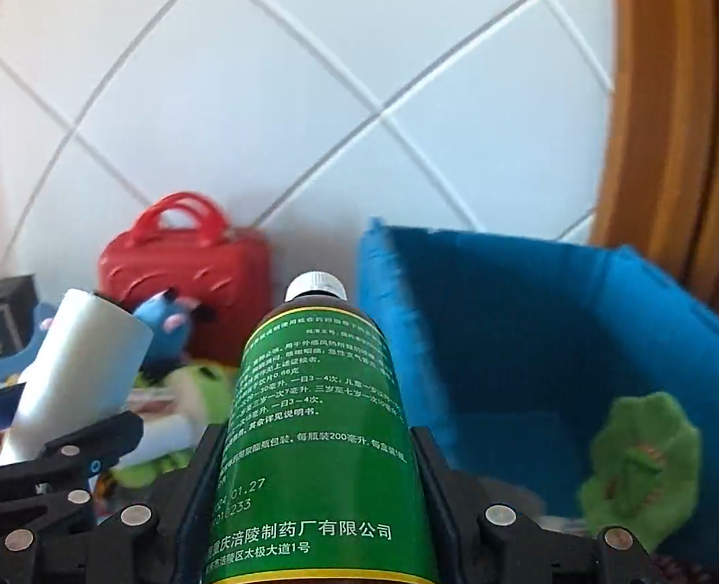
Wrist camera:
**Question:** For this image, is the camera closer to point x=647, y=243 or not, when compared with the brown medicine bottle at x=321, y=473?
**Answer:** nope

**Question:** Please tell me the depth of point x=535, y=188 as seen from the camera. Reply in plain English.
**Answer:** It's about 727 mm away.

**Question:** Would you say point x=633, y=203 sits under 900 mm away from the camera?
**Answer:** yep

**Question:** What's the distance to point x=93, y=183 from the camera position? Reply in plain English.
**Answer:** It's roughly 649 mm from the lens.

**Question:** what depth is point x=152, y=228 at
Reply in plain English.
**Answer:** Around 603 mm.

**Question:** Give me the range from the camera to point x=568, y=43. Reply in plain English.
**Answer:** The camera is 604 mm from point x=568, y=43.

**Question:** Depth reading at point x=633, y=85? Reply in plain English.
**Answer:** Its depth is about 556 mm.

